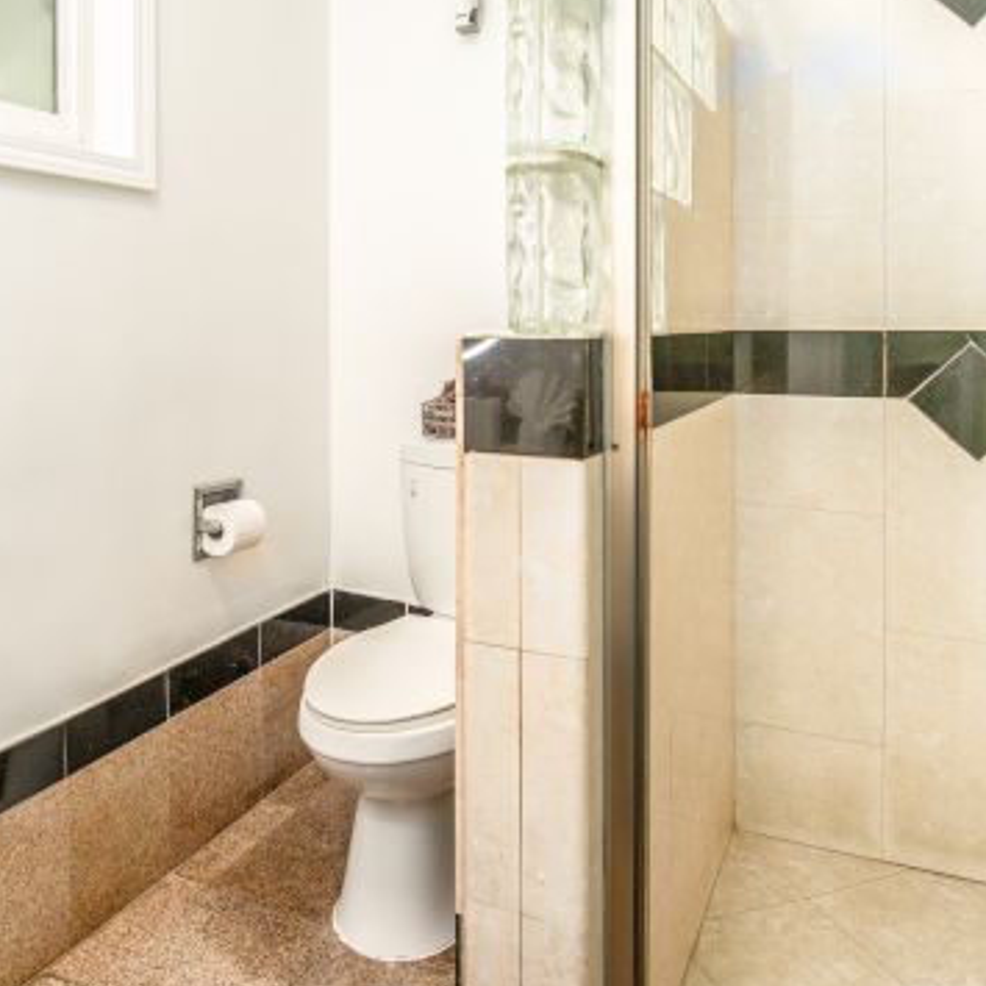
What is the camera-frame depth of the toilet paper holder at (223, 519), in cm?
196.7
